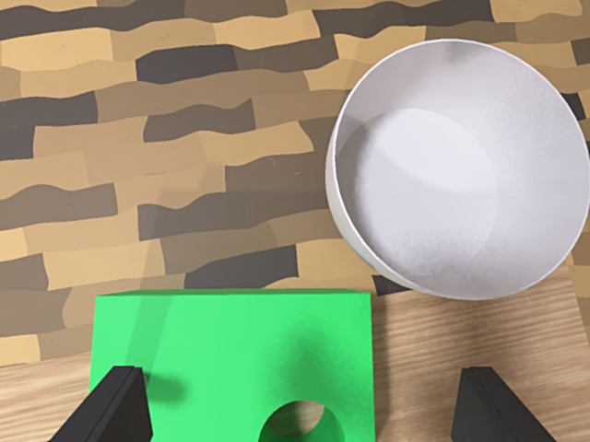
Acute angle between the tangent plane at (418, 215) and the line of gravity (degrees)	90 deg
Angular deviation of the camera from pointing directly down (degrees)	9 deg
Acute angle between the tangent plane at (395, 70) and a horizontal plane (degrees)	86 deg
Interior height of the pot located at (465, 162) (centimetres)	7.1 cm
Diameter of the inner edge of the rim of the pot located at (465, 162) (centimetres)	16.1 cm
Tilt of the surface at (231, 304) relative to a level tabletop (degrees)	0 deg
